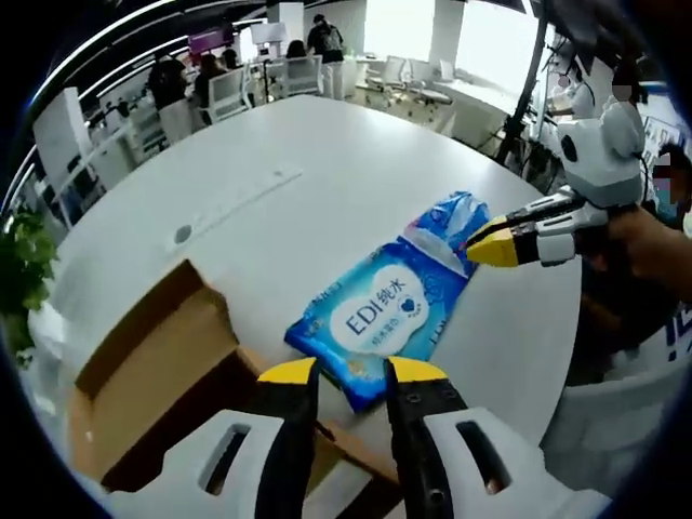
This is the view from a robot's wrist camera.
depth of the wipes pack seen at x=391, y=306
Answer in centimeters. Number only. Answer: 22.2
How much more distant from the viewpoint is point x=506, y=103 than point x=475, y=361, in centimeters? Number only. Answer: 144.9
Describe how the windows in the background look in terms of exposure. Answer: They are very bright and washed out to white.
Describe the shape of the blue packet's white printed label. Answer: It is a rounded, cloud-like shape.
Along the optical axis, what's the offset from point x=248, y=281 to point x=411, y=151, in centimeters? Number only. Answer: 21.6
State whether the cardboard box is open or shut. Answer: The cardboard box is open.
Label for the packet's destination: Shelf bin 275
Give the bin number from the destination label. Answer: Bin 275
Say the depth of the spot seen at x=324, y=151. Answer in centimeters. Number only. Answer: 46.3
